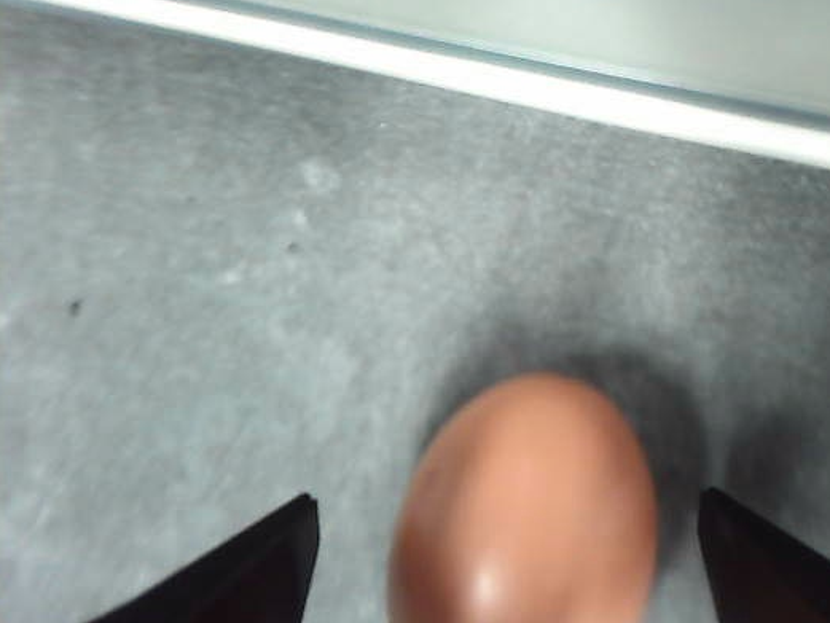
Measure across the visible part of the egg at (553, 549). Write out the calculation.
Actual span ≈ 4.3 cm
Edges: (392, 549), (655, 549)
Span in the image = 655 - 392 = 263 px
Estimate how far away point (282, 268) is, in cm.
16.2
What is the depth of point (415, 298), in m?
0.154
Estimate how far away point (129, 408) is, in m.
0.166
